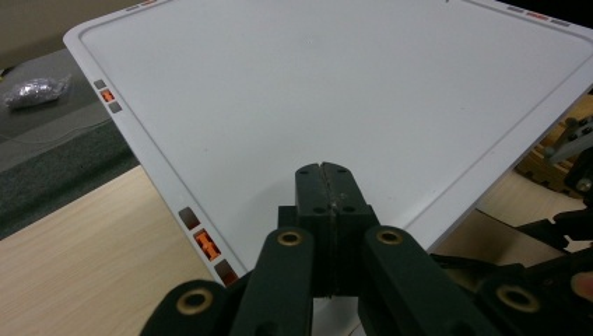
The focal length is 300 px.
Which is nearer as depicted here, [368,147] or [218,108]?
[368,147]

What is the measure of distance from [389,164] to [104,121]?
1.571 m

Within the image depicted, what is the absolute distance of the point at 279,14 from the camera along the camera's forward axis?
0.213 meters

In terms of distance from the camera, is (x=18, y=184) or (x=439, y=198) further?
(x=18, y=184)

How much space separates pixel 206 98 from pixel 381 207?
0.106 meters

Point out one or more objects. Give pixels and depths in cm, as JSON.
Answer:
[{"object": "raised white lid", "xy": [336, 90], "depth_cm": 15.8}]

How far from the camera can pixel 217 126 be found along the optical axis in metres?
0.145

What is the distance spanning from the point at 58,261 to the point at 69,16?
1242 millimetres

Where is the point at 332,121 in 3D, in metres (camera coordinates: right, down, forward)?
(0.017, -0.022, 0.144)

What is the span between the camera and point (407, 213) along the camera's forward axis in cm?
10.6

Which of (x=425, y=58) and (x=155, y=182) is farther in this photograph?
(x=425, y=58)

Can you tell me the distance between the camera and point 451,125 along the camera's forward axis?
5.38 inches

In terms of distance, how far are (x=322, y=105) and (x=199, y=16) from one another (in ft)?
0.432

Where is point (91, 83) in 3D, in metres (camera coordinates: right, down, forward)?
(-0.114, -0.047, 0.167)

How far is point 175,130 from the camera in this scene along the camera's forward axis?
0.143 metres

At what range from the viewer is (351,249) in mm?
76

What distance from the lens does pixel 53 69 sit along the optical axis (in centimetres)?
167.6

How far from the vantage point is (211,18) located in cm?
21.4
